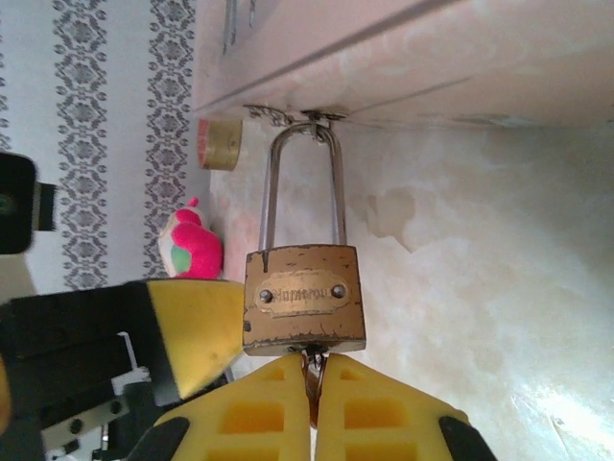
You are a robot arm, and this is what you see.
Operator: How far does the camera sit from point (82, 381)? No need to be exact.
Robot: Estimated at 16 cm.
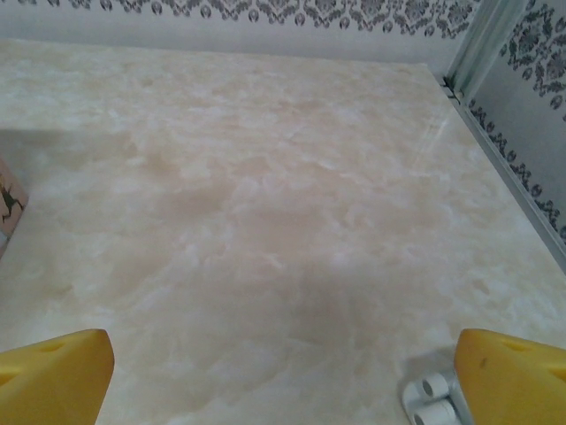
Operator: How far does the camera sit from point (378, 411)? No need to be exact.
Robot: Estimated at 20 cm.
